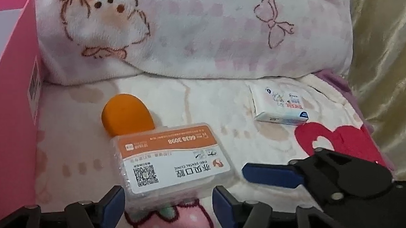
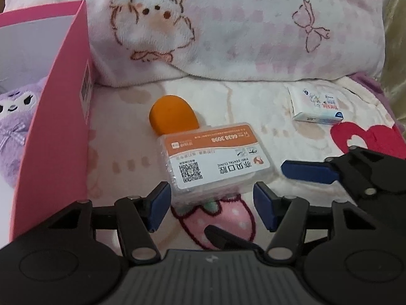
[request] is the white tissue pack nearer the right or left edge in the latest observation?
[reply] Right
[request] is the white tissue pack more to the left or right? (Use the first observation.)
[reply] Right
